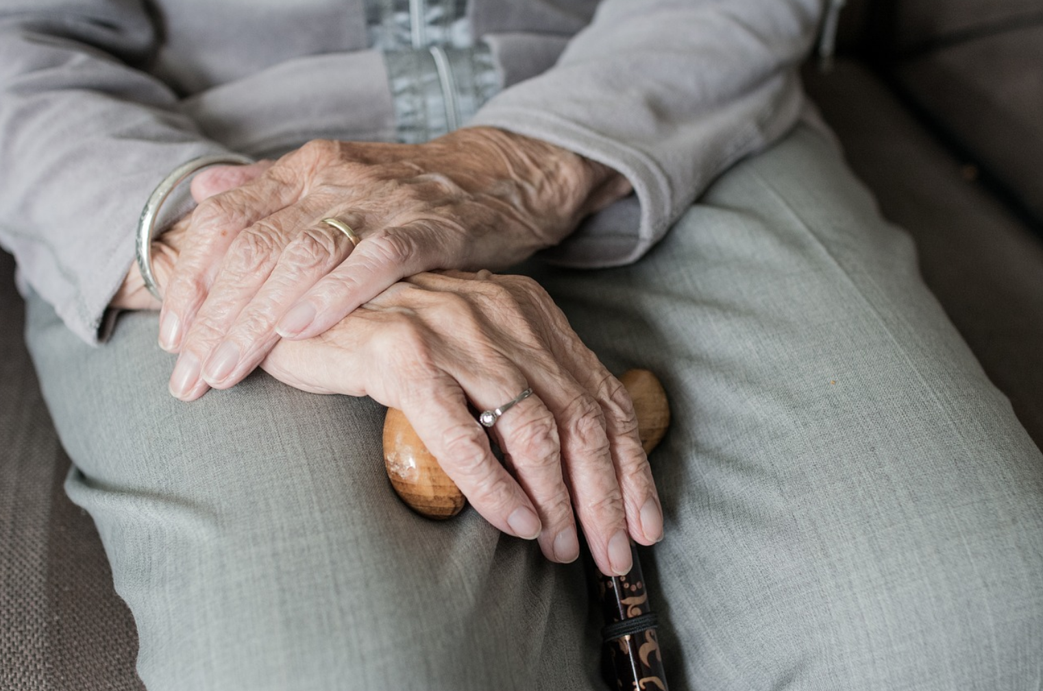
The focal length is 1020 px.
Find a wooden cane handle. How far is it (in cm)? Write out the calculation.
Pixel: (447, 495)
Endpoints: (388, 476), (665, 403)
Apparent size = sqrt((665 - 388)^2 + (476 - 403)^2) = 286 px
Actual size ≈ 10.4 cm
Distance from the camera = focal length * actual size / apparent size = 1020 * 10.4 / 286 = 37.1 cm
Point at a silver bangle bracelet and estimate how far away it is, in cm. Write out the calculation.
Pixel: (162, 197)
Endpoints: (138, 269), (214, 153)
Apparent size = sqrt((214 - 138)^2 + (269 - 153)^2) = 139 px
Actual size ≈ 5.7 cm
Distance from the camera = focal length * actual size / apparent size = 1020 * 5.7 / 139 = 41.8 cm
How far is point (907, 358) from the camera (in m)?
0.415
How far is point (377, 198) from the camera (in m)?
0.419
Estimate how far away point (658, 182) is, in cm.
47.5
